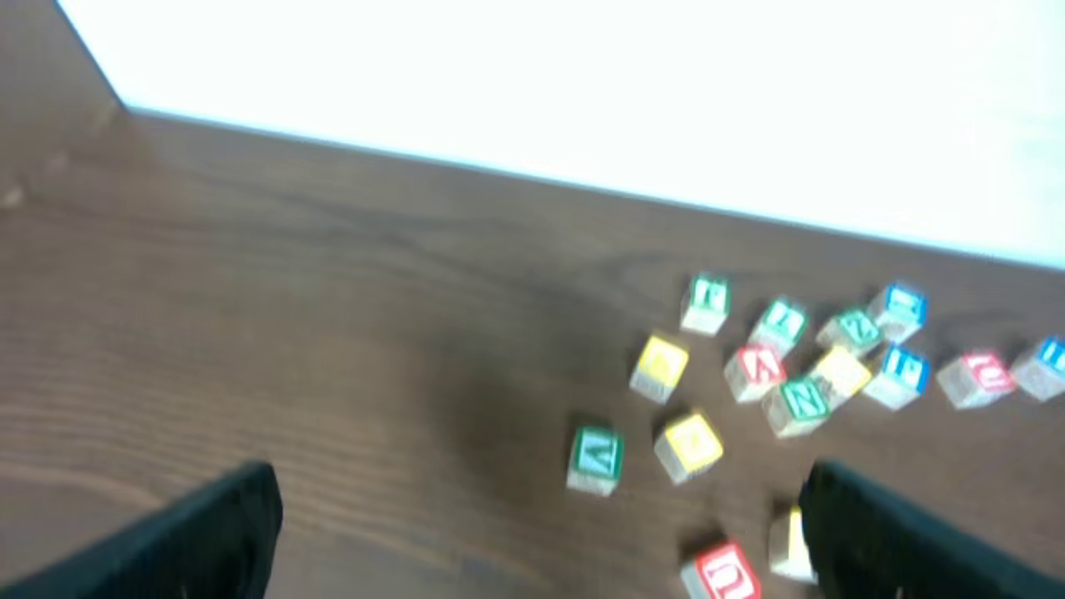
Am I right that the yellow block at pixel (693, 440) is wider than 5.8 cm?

No.

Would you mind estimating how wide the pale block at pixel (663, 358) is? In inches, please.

1.2 in.

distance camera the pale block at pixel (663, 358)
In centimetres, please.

39.1 cm.

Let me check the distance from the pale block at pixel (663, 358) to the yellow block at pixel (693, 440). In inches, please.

2.4 in.

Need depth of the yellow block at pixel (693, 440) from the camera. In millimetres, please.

358 mm.

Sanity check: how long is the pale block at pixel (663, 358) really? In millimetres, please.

45 mm.

